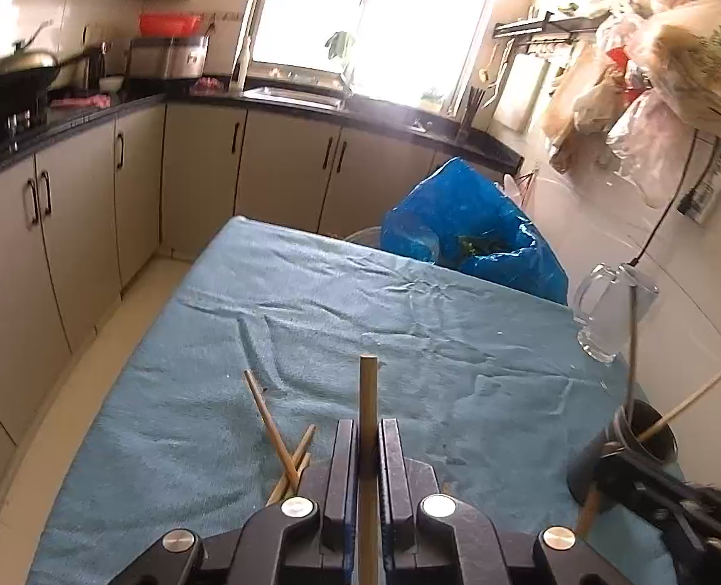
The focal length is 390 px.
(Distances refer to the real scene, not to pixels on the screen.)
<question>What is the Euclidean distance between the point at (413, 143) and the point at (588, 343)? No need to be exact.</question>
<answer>108 centimeters</answer>
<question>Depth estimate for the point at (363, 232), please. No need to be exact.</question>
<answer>It's about 91 centimeters away.</answer>
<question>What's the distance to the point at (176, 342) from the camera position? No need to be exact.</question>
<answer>Maybe 35 centimeters.</answer>
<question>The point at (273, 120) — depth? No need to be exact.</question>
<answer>134 centimeters from the camera.</answer>
